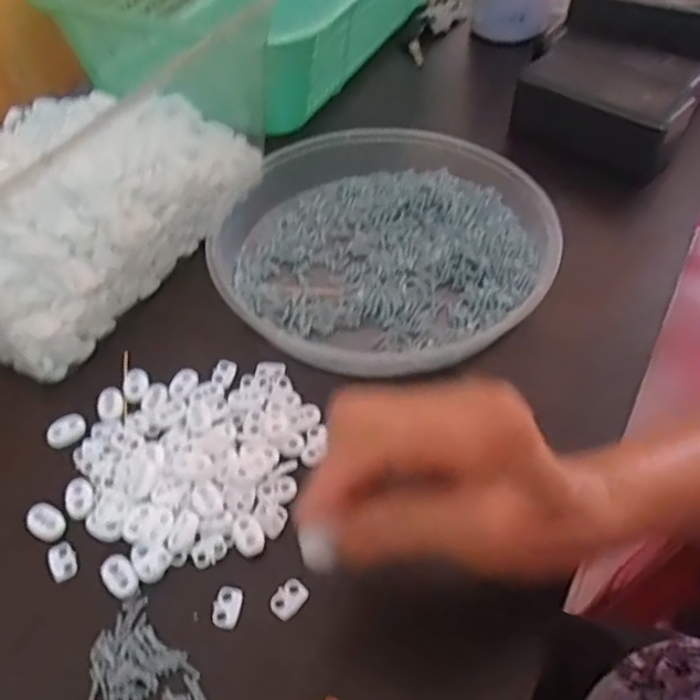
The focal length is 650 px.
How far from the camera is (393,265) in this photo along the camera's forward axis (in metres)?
0.475

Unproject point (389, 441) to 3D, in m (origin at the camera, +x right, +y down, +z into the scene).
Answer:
(0.013, 0.033, 0.229)

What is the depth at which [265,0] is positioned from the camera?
46.1 cm

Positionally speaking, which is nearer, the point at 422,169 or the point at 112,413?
the point at 112,413

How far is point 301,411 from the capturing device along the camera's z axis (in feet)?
1.285

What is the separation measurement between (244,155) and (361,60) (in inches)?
7.50

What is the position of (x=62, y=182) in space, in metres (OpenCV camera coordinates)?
(-0.193, -0.110, 0.439)

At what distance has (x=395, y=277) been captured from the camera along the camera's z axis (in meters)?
0.466

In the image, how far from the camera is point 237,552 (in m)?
0.335

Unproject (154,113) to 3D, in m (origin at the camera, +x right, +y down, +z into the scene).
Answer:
(-0.155, -0.184, 0.524)

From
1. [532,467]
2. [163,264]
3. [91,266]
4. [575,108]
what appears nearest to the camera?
[532,467]

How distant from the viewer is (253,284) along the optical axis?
1.515 ft

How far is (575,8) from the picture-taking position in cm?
60.7

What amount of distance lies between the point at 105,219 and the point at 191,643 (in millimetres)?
270

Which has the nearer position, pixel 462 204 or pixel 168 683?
pixel 168 683

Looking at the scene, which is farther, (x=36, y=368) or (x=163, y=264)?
(x=163, y=264)

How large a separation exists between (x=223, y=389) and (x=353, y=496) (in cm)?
19.3

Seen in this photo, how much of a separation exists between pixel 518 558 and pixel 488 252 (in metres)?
0.277

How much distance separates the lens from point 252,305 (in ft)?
1.467

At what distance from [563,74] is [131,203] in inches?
14.18

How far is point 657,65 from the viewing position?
0.559 m

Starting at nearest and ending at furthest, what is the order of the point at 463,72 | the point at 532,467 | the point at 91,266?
the point at 532,467
the point at 91,266
the point at 463,72
